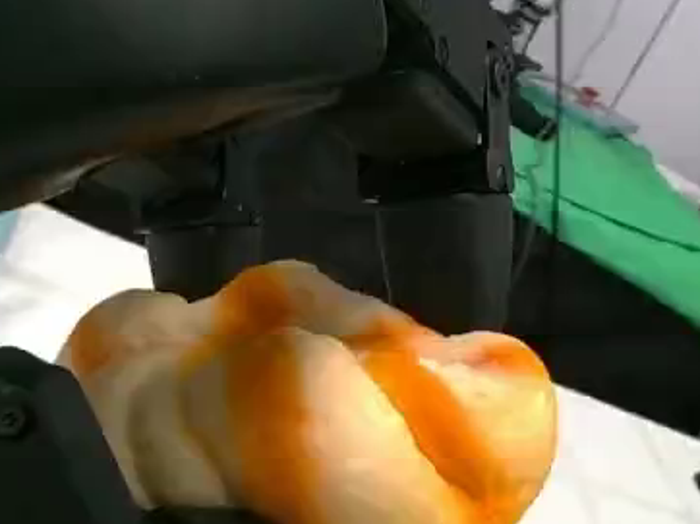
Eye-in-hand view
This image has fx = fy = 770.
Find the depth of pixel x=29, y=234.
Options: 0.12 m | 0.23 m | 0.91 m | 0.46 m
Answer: 0.46 m
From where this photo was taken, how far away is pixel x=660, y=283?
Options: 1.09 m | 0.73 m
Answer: 0.73 m
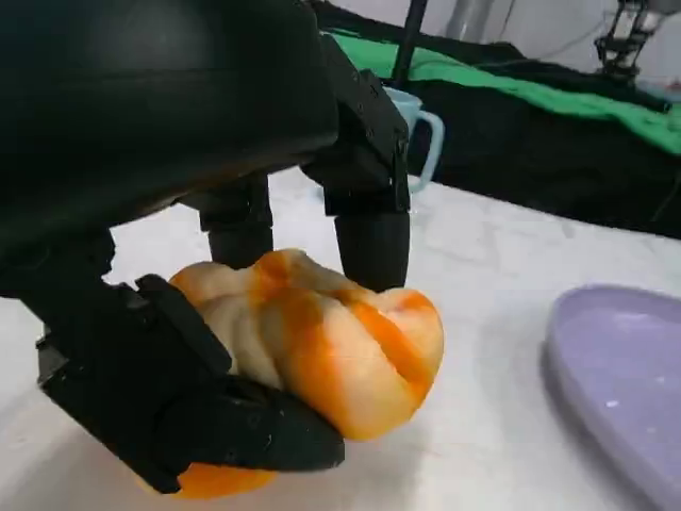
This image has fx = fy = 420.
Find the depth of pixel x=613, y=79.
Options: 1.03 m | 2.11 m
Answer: 1.03 m
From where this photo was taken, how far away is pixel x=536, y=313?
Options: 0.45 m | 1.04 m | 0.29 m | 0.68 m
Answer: 0.29 m
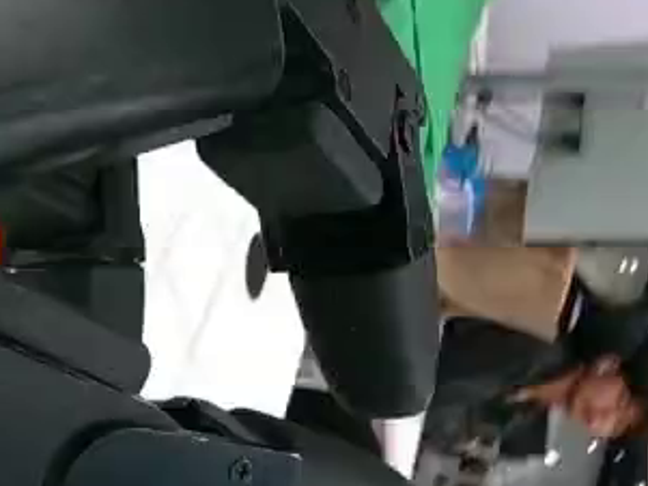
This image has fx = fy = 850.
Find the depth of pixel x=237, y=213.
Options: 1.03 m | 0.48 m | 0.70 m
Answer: 0.70 m
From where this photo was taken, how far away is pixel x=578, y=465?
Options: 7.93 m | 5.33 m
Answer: 5.33 m
